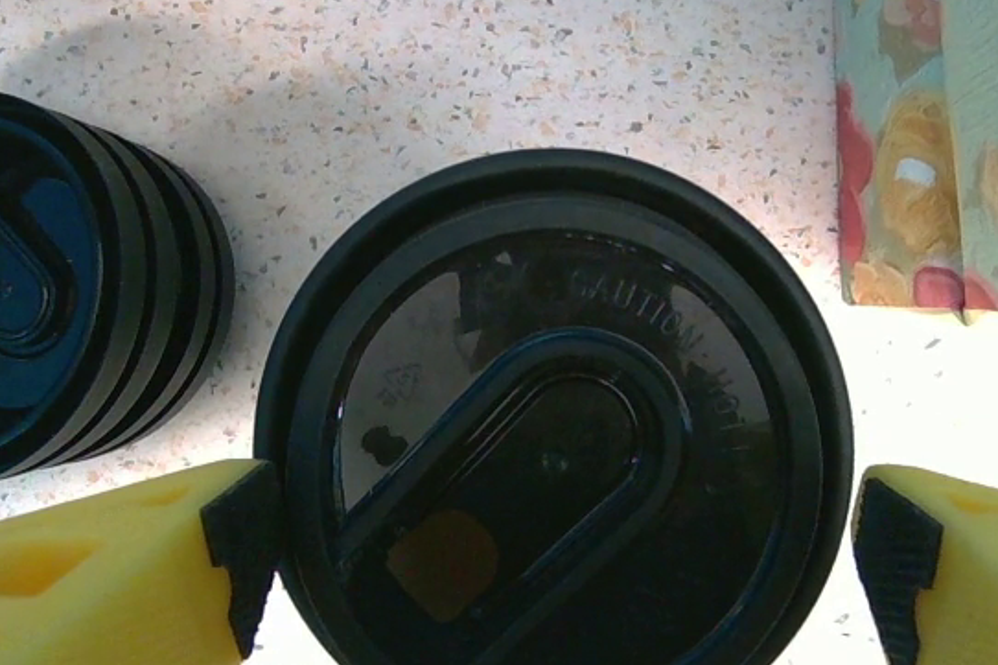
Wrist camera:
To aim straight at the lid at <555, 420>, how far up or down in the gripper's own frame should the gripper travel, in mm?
up by 9 mm
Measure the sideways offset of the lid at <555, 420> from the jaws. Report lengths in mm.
left by 1 mm
